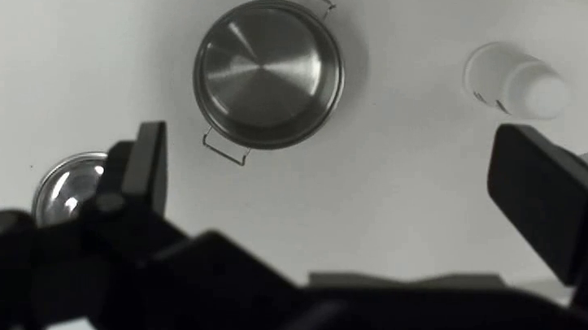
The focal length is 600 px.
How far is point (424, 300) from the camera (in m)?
0.094
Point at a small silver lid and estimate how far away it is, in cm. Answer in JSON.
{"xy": [67, 188], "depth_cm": 43.5}
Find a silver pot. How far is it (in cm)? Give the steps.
Position in the image: (268, 60)
Edge pixels: (197, 102), (338, 45)
Size in the image = sqrt((338 - 197)^2 + (102 - 45)^2) = 152 px
Physical size ≈ 10.5 cm
Depth = focal length * physical size / size in the image = 600 * 10.5 / 152 = 41.4 cm
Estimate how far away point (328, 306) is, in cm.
8.2
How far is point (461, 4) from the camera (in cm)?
42.2
